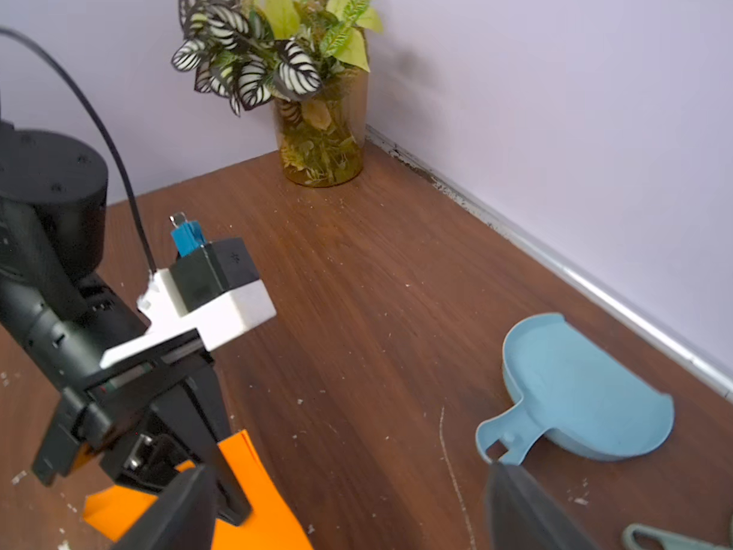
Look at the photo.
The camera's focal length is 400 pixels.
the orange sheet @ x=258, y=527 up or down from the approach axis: down
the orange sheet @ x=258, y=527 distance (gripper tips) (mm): 167
